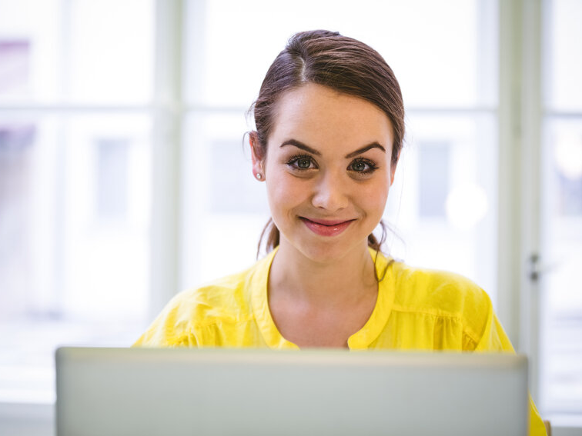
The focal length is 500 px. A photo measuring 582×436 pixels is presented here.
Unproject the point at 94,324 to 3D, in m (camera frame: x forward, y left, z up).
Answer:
(2.49, 1.00, -0.54)

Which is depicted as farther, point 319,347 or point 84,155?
point 84,155

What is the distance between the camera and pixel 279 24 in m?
2.38

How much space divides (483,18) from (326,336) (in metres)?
1.91

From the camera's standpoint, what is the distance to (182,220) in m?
2.39

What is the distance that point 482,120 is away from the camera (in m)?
2.39

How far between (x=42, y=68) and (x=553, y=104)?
247 centimetres

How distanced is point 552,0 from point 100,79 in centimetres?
215

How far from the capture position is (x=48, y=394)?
92.8 inches

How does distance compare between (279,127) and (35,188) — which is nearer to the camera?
(279,127)

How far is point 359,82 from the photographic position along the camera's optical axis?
104cm

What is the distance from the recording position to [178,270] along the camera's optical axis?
7.87 ft

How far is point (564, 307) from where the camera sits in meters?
2.34

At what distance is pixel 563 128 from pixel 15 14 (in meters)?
2.73

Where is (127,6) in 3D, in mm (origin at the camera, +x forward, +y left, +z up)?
(2414, 803, 1038)

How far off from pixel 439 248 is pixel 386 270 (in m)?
1.31

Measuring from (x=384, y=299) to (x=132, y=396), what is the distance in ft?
2.48

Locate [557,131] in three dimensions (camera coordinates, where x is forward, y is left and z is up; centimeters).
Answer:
(234, -124, 40)

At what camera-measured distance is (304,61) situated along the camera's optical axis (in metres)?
1.10

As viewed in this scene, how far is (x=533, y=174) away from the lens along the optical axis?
7.38 feet
